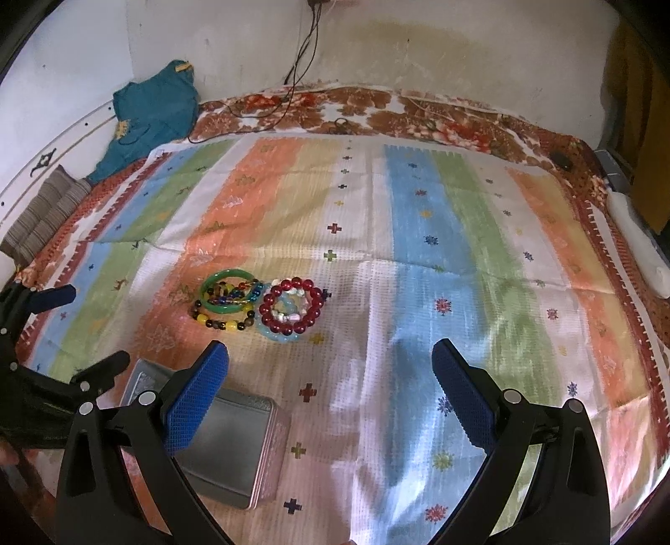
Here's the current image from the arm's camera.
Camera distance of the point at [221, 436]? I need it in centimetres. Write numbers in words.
Fourteen centimetres

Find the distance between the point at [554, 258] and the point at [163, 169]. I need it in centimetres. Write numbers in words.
Ninety centimetres

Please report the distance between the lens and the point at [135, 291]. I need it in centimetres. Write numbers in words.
Twenty-nine centimetres

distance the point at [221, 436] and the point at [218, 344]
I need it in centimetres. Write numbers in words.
Ten centimetres

